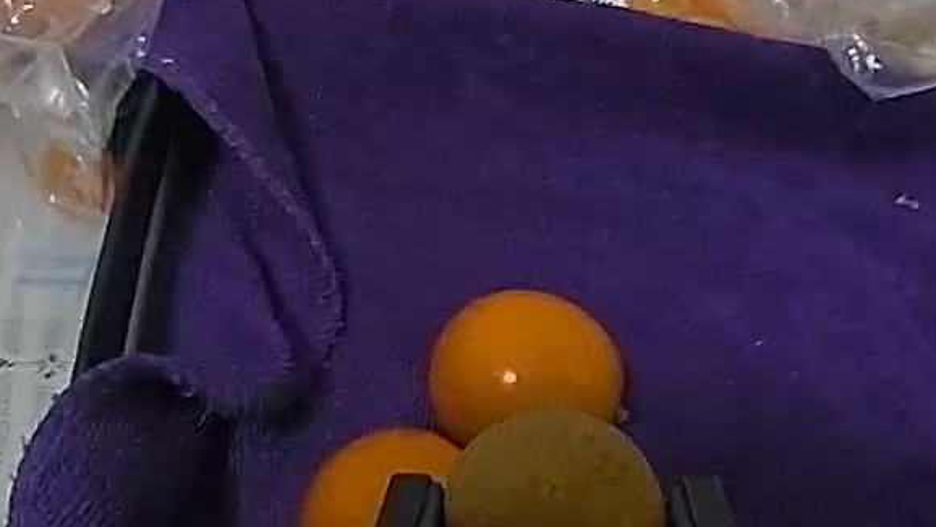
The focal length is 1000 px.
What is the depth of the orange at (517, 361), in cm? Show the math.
Real size ~ 3.3 cm
Edge pixels: (428, 375), (614, 346)
Apparent size = sqrt((614 - 428)**2 + (375 - 346)**2) = 188 px
Distance from the camera = focal length * real size / apparent size = 1000 * 3.3 / 188 = 17.6 cm
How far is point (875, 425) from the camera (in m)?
0.22
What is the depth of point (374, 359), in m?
0.19
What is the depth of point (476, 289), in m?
0.21
